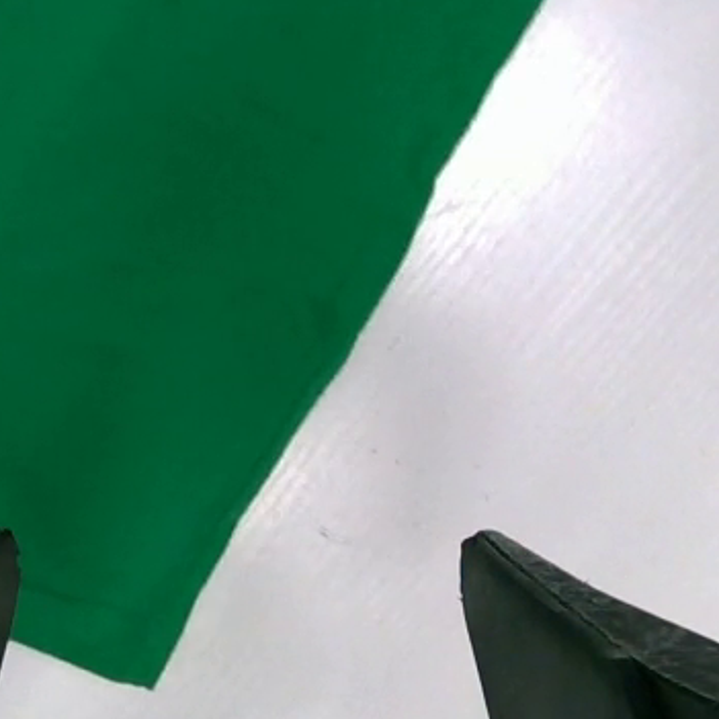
In the direction the fingers point, how far is the green cloth at (7, 236) ahead of the jaws, in mm?
Around 97 millimeters forward.
Lateral shift needed to align the end effector with the green cloth at (7, 236), in mm?
Something like 64 millimeters to the left.
